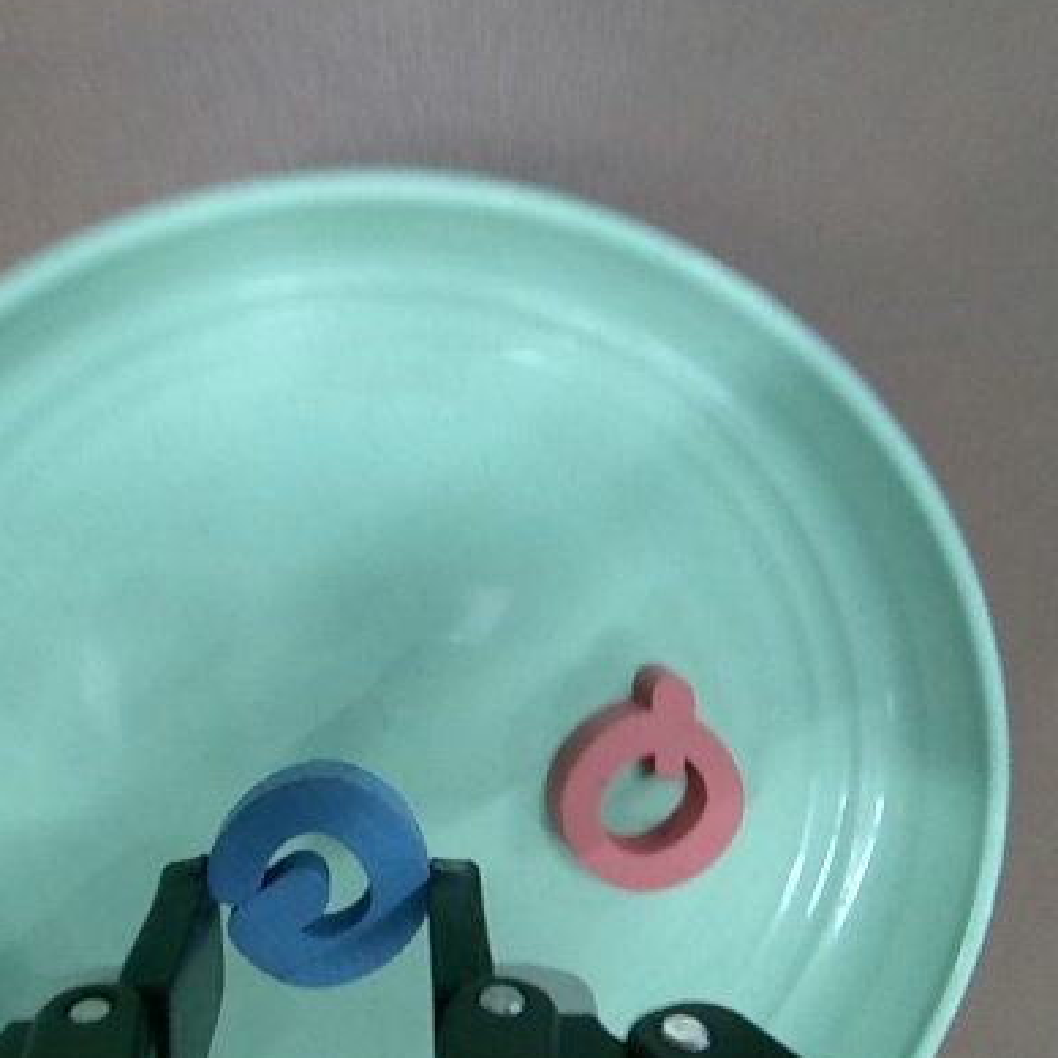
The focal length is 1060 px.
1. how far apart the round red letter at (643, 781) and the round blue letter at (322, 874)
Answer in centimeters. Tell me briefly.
Around 6.2 centimetres, point to point.
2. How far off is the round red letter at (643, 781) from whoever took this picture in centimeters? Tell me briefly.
Somewhere near 18.1 centimetres.
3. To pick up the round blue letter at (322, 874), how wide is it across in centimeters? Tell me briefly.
About 2.9 centimetres, judging by the image.
